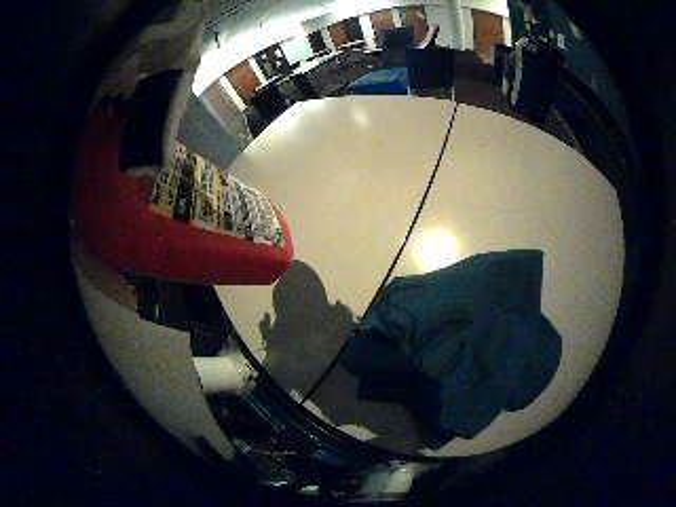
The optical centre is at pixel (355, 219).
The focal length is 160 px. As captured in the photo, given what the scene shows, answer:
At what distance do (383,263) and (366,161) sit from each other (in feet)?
0.770

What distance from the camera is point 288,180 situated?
1.377 ft

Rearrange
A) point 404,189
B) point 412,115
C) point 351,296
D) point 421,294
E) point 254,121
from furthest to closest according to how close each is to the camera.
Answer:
point 254,121, point 412,115, point 404,189, point 351,296, point 421,294

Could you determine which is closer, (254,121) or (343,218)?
(343,218)

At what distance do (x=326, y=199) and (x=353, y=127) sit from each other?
275 mm

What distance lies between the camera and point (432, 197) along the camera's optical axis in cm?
27.2

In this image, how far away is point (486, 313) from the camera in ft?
0.368

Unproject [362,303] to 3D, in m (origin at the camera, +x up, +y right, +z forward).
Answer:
(-0.129, 0.009, 0.214)

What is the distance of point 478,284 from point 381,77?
211.1 centimetres

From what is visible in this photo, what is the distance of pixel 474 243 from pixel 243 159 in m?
0.885

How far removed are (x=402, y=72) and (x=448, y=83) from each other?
579mm

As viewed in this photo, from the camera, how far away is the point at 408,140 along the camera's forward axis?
36.1 centimetres

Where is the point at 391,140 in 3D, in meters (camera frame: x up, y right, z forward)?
(0.186, 0.090, 0.377)

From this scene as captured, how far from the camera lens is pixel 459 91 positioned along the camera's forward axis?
2.037 metres

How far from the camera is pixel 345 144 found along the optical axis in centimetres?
42.4

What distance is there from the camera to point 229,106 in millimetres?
2770

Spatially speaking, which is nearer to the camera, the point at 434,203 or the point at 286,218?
the point at 434,203

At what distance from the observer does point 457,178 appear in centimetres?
27.8

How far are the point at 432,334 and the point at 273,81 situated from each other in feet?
17.570

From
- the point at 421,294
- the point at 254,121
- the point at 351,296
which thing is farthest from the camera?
the point at 254,121

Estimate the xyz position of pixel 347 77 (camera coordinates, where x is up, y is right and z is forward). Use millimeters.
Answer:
(3494, -219, 3265)

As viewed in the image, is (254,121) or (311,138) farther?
(254,121)

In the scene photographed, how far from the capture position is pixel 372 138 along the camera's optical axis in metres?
0.404
